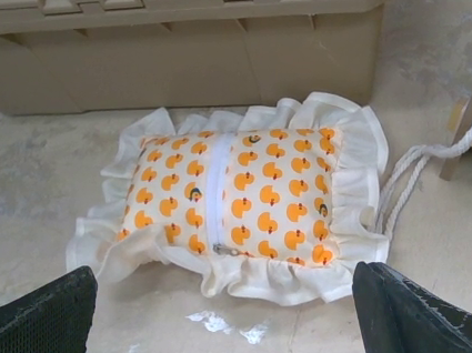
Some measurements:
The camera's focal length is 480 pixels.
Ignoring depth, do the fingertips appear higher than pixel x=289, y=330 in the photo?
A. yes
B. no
A. yes
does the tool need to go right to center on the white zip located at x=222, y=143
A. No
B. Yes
A. No
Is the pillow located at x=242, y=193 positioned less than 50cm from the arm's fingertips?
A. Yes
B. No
A. Yes
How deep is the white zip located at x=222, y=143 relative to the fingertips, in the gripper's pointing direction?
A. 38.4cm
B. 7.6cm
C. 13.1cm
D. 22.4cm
D. 22.4cm
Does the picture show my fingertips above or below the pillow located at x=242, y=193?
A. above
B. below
B. below
